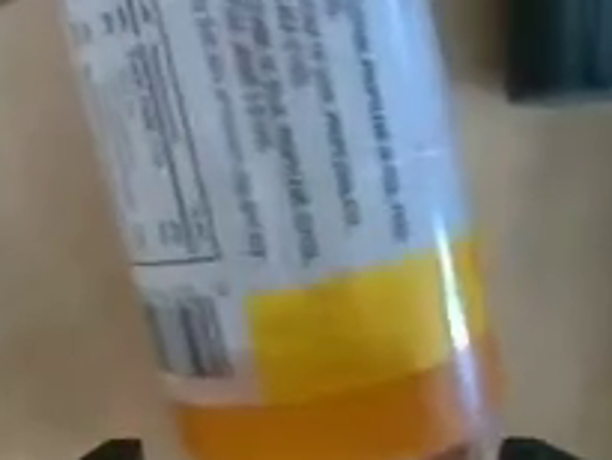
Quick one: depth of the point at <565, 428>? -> Its depth is about 130 millimetres.
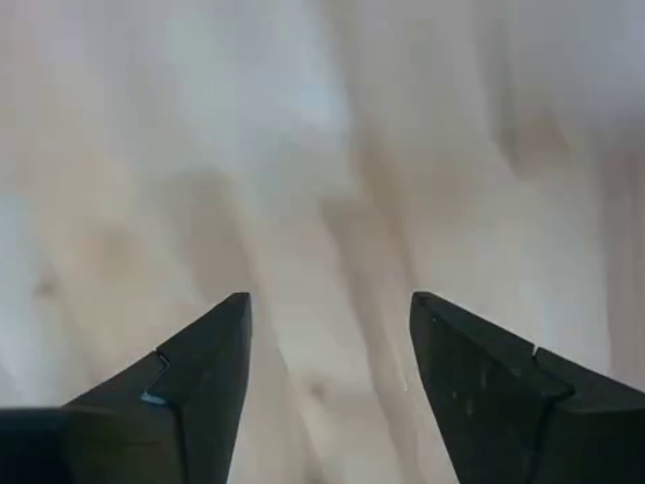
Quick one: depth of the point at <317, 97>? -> Its depth is about 137 millimetres.
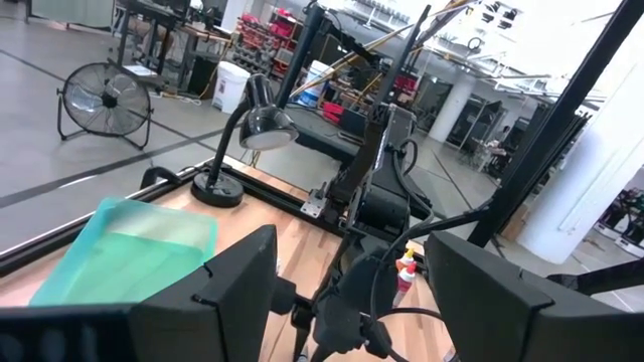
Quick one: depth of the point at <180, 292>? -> Its depth is about 62 millimetres.
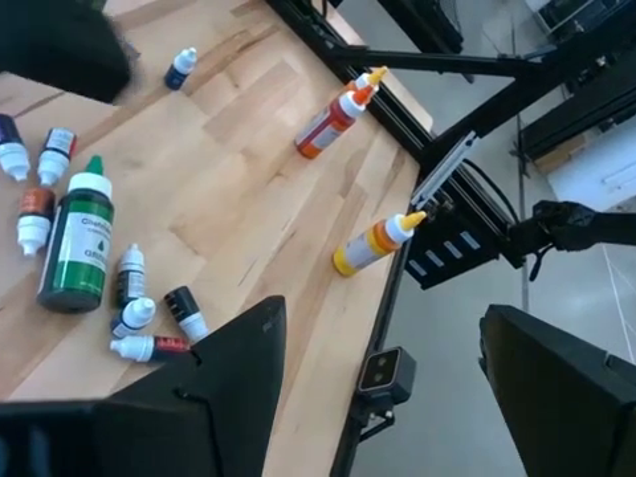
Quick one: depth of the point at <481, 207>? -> Its depth is about 755 millimetres.
